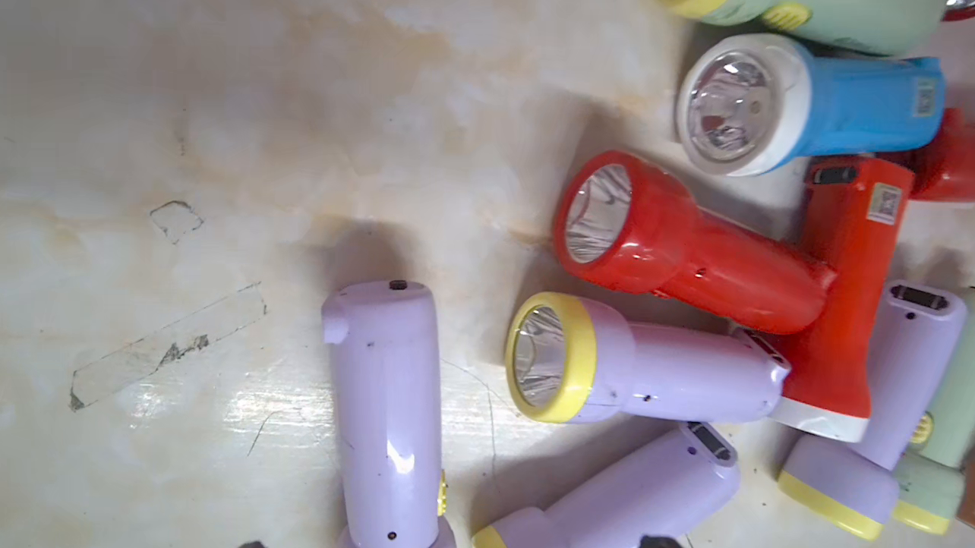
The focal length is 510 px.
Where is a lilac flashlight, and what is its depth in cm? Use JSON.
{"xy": [836, 475], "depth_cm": 25.0}
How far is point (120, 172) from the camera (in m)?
0.158
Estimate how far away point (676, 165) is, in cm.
21.9
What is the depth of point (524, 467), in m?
0.233
